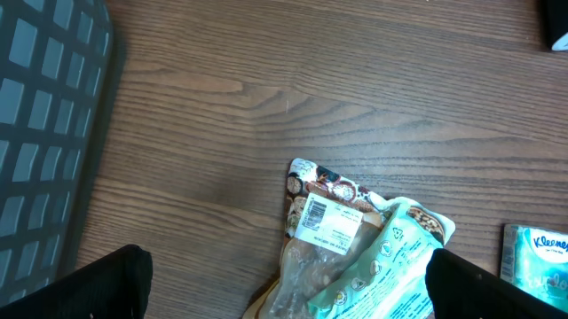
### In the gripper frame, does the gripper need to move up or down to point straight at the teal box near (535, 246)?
down

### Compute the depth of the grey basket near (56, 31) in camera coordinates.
around 7.4 in

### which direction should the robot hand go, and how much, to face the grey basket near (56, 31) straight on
left 6.0 in / up 2.6 in

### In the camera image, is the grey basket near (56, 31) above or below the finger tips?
above

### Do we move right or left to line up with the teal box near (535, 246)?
right

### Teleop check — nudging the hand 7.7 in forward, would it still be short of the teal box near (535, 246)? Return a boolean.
false

